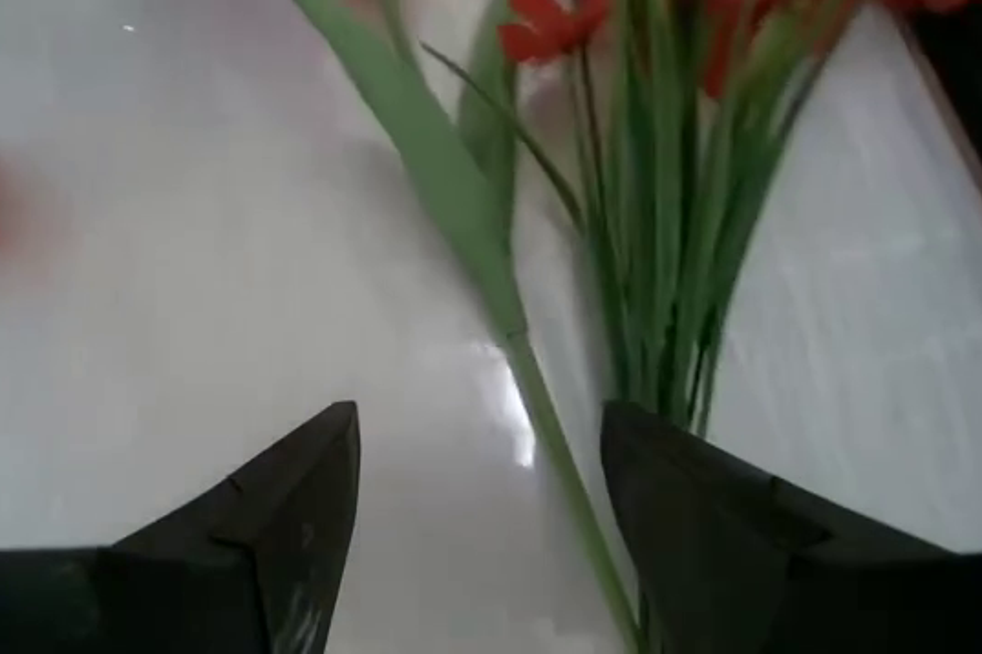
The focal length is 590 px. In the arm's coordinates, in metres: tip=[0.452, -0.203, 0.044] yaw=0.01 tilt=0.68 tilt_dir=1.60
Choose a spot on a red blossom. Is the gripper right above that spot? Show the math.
Red blossom: at (555, 31)
Where the gripper would land: (471, 454)
Gap right in the image ≈ 0.023 m
Gap up in the image ≈ 0.107 m
Image right, in the arm's axes = (cos(yaw), sin(yaw)) = (cos(0.01), sin(0.01)) = (1.000, 0.010)
Image up, in the arm's axes = (-sin(yaw), cos(yaw)) = (-0.010, 1.000)
Move = gap right × image right + gap up × image up = 0.023 × (1.000, 0.010) + 0.107 × (-0.010, 1.000) = (0.022, 0.107) m
Target = tip + move = (0.452, -0.203) + (0.022, 0.107) = (0.474, -0.096) m
Distance to move = √(0.022² + 0.107²) = 0.109 m
Lined up (within 0.02 m)? 0.109 ≥ 0.02, so no
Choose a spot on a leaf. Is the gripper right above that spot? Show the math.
Leaf: at (452, 187)
Where the gripper would land: (471, 454)
Gap right in the image ≈ -0.003 m
Gap up in the image ≈ 0.070 m
Image right, in the arm's axes = (cos(yaw), sin(yaw)) = (cos(0.01), sin(0.01)) = (1.000, 0.010)
Image up, in the arm's axes = (-sin(yaw), cos(yaw)) = (-0.010, 1.000)
Move = gap right × image right + gap up × image up = -0.003 × (1.000, 0.010) + 0.070 × (-0.010, 1.000) = (-0.004, 0.070) m
Target = tip + move = (0.452, -0.203) + (-0.004, 0.070) = (0.448, -0.133) m
Distance to move = √((-0.004)² + 0.070²) = 0.070 m
Lined up (within 0.02 m)? 0.070 ≥ 0.02, so no
